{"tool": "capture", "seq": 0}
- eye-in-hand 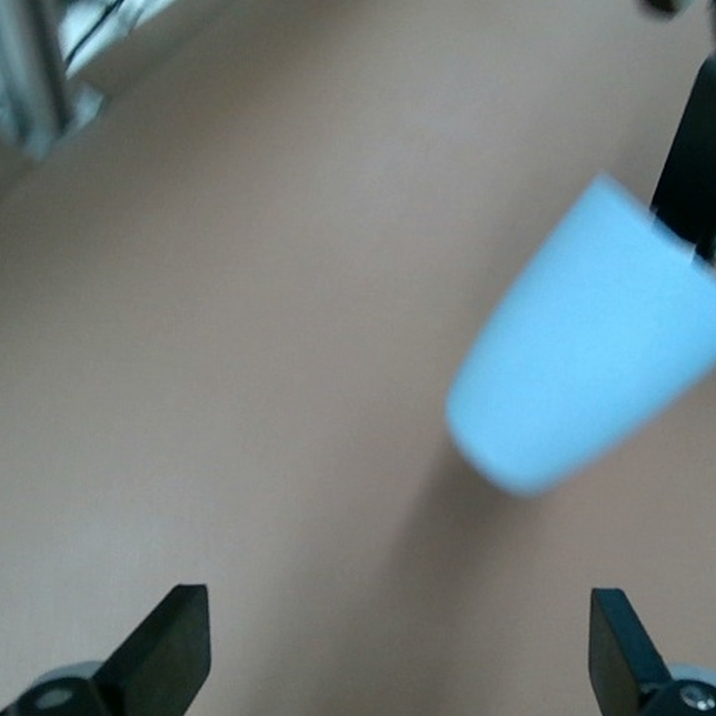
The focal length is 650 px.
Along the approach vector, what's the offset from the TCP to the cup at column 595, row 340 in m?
0.107

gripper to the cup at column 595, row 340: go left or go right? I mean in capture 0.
right

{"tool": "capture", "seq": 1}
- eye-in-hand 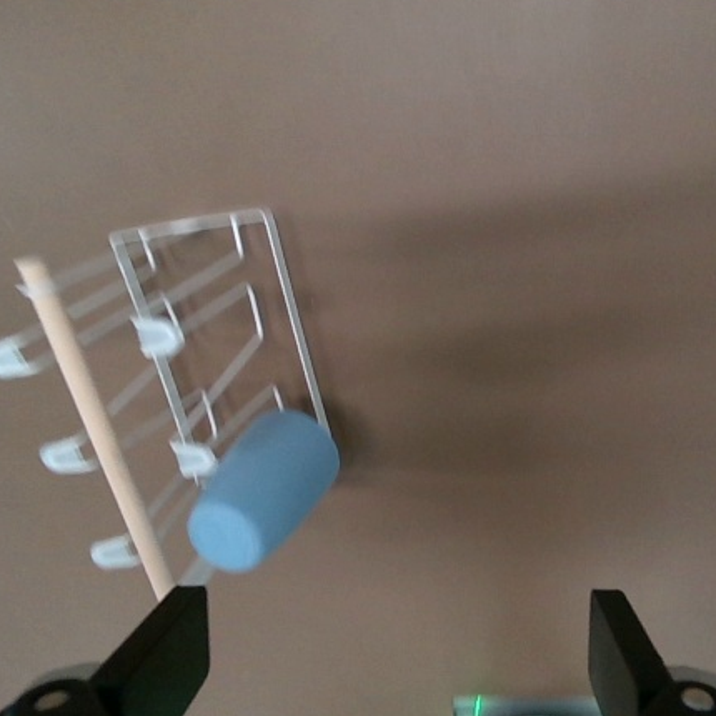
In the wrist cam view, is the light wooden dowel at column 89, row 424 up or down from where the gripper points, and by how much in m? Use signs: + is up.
+0.005

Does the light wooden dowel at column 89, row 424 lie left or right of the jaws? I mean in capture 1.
left

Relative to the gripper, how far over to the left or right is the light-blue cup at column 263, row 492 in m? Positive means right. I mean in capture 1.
-0.108

